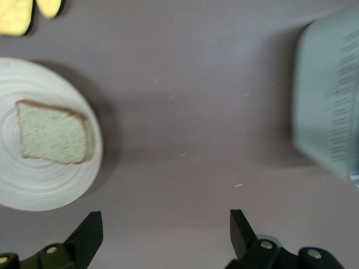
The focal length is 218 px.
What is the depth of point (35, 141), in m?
0.416
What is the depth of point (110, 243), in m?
0.527
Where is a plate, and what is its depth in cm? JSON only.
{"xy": [33, 188], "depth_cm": 46.5}
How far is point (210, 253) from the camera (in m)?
0.529
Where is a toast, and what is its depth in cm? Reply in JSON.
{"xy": [54, 139], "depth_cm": 41.3}
